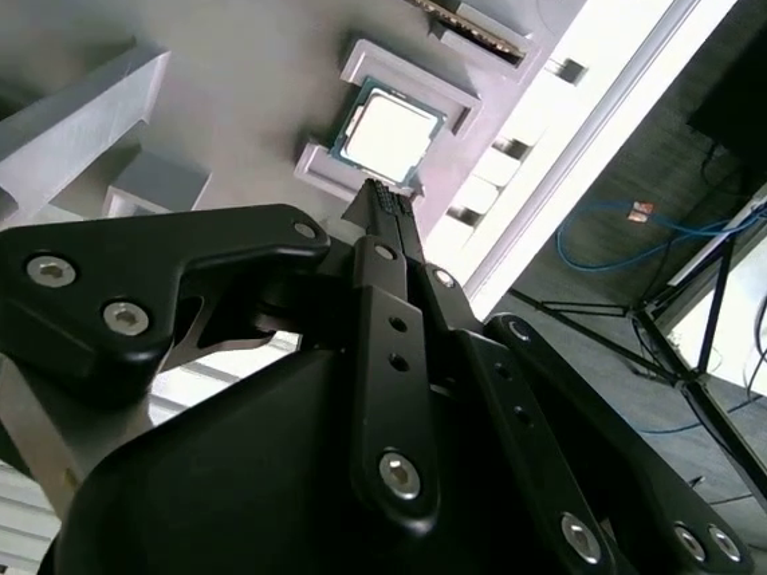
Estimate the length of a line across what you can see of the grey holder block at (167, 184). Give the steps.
True size ≈ 4.3 cm
Endpoints: (111, 184), (207, 184)
Apparent size = 207 − 111 = 96 px
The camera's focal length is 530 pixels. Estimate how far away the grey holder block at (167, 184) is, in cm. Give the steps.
Distance = focal length × true size / apparent size = 530 × 4.3 / 96 = 23.7 cm
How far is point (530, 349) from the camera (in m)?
0.112
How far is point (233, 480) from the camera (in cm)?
6.1
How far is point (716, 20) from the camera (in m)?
0.217
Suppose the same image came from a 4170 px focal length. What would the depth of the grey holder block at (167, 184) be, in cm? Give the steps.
Distance = focal length × true size / apparent size = 4170 × 4.3 / 96 = 186.8 cm
